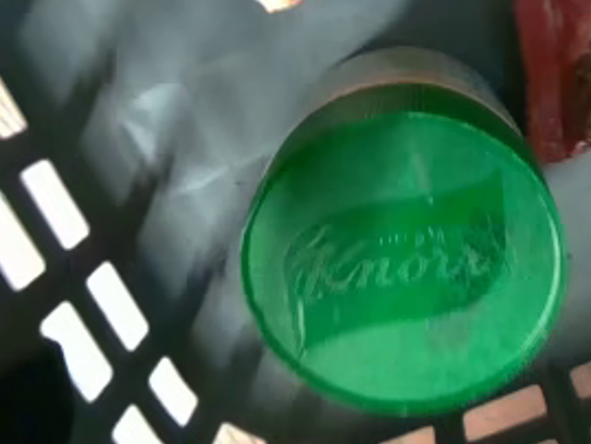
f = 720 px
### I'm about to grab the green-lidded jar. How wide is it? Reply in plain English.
Approximately 64 millimetres.

